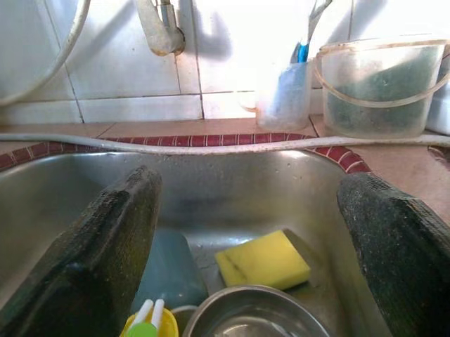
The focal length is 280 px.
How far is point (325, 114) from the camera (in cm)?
30.3
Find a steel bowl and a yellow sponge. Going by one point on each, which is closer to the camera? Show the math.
Steel bowl: at (256, 312), depth ~ 27.2 cm
Yellow sponge: at (263, 260), depth ~ 33.4 cm
Depths: 27.2 < 33.4
Closer to the camera: steel bowl
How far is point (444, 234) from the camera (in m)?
0.06
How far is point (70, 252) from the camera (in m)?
0.06
